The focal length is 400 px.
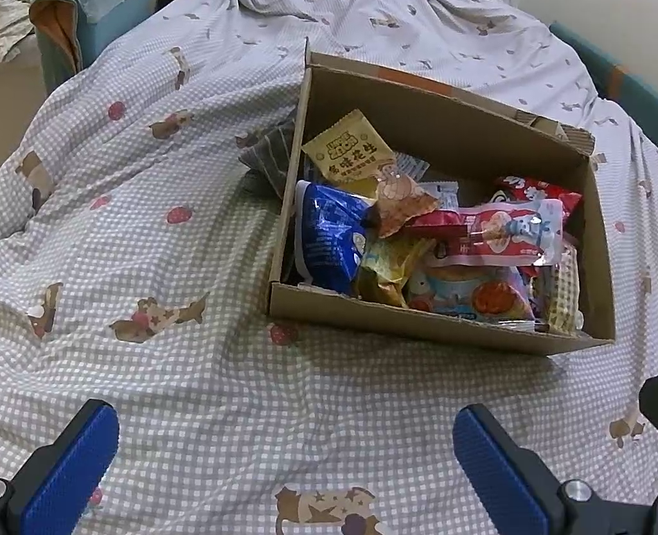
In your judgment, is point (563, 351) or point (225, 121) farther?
point (225, 121)

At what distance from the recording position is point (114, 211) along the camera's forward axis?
336mm

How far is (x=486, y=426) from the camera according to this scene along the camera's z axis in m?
0.095

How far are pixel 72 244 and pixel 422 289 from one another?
30.7 centimetres

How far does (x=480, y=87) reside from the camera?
677mm

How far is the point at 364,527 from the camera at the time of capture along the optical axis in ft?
0.687

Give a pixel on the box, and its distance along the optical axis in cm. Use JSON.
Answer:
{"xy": [411, 323], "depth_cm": 26.0}

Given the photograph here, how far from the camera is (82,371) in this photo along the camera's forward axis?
23.1 centimetres

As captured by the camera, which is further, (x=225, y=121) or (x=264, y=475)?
(x=225, y=121)

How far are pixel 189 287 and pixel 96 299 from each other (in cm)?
7.8

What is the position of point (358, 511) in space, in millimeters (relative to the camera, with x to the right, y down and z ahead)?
(23, 153, 216)

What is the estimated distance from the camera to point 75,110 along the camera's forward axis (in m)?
0.354

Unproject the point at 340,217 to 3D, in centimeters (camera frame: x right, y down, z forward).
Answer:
(0.7, -3.1, 24.8)

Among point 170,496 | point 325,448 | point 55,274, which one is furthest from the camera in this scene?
point 55,274

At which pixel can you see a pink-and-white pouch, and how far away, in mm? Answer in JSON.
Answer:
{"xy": [501, 233], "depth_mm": 274}

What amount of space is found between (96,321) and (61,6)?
372 mm

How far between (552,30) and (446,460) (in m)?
1.678

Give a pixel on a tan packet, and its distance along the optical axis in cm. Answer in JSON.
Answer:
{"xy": [350, 156], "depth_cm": 31.1}

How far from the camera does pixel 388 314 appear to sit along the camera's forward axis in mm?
245

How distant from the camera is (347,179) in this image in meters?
0.296
